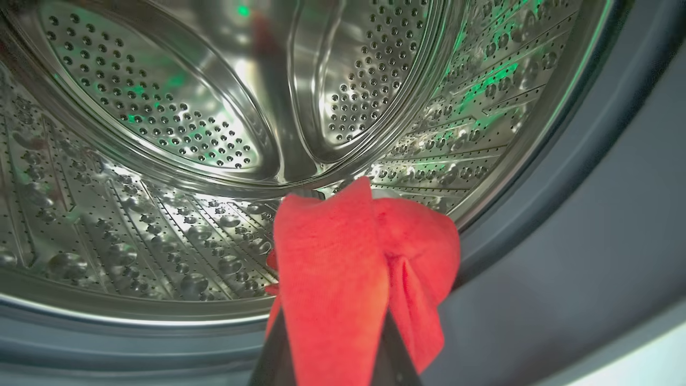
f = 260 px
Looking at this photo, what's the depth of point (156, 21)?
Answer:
28.6 cm
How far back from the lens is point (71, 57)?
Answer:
26.6 cm
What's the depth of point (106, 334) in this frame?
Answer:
16.0 cm
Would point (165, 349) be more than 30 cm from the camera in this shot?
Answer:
No
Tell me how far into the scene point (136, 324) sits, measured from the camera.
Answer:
16.9 cm
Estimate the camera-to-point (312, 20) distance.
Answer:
31.1 cm
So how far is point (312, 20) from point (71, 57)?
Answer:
27.3 cm
